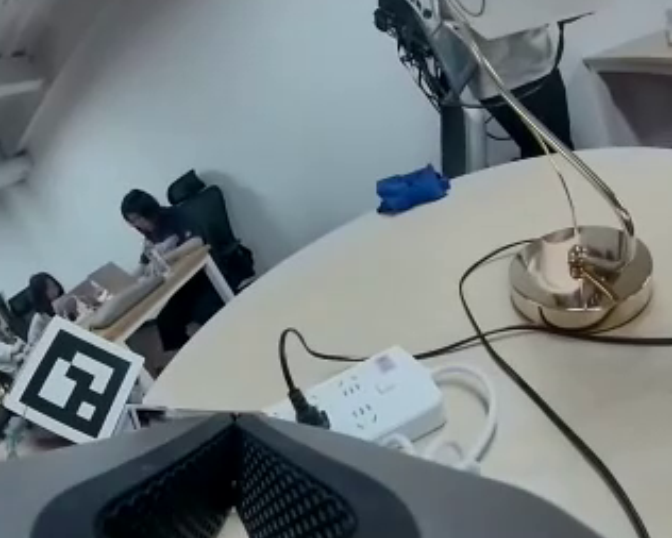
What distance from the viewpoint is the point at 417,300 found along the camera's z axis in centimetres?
42.3

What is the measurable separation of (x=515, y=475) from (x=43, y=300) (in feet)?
7.535

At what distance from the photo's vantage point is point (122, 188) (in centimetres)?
206.5

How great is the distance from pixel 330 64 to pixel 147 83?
1.197 m

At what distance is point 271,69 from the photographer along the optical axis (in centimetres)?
159.3

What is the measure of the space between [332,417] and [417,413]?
72 millimetres

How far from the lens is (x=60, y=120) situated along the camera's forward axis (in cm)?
183.4

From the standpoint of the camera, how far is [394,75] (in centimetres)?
155.4

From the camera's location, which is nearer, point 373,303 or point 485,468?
point 485,468

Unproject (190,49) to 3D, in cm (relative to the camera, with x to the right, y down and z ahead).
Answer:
(-80.0, -133.6, 155.6)

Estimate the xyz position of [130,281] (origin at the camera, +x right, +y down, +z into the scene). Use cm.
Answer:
(-94.9, 6.4, 129.2)

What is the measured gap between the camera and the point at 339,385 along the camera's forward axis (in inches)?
11.91

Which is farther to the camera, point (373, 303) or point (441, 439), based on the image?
point (373, 303)

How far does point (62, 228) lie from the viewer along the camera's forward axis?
2361 millimetres

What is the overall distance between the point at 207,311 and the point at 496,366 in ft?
4.903

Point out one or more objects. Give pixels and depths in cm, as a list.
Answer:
- strip (385,394): 27.1 cm

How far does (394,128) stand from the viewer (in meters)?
1.686

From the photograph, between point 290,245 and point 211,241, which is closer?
point 211,241
